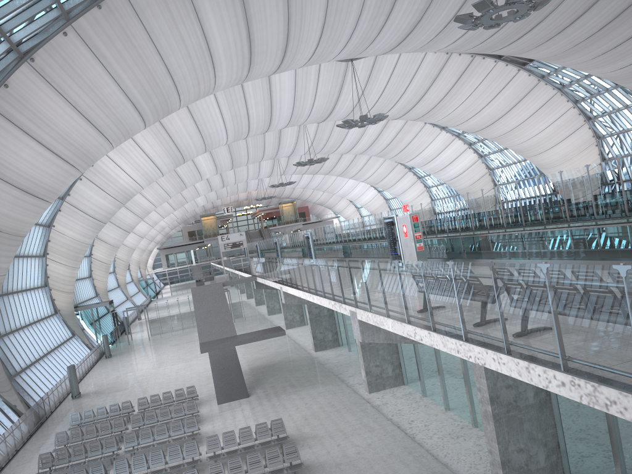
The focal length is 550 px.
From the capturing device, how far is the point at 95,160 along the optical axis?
28597 mm

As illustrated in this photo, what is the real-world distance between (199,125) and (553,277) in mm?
39798

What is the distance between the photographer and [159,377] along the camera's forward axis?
32.3 m

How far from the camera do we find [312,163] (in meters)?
59.2

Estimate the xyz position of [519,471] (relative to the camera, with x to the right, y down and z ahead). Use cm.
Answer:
(469, 540, 1263)

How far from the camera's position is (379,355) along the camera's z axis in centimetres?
2246

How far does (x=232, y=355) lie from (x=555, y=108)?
122 feet

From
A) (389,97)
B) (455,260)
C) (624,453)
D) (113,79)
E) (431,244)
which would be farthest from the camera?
(389,97)

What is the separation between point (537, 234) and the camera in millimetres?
12902

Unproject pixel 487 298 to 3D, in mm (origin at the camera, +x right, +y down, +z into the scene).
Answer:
(1992, 714, 6365)

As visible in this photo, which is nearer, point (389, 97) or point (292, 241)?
point (389, 97)

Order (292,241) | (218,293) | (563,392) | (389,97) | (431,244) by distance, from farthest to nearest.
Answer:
1. (292,241)
2. (389,97)
3. (218,293)
4. (431,244)
5. (563,392)

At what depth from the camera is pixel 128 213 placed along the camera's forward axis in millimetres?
59742

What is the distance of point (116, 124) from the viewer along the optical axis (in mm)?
26230

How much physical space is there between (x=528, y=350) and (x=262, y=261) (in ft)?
68.5

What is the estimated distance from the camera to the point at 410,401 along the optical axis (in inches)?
807

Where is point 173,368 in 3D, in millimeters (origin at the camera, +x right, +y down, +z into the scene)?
(-8874, 8219, 34140)

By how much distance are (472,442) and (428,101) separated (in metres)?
37.6

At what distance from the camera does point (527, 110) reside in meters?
49.2

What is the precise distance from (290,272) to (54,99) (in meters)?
12.6

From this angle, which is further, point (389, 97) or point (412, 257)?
point (389, 97)

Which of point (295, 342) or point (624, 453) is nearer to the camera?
point (624, 453)

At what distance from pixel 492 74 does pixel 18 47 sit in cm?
3701
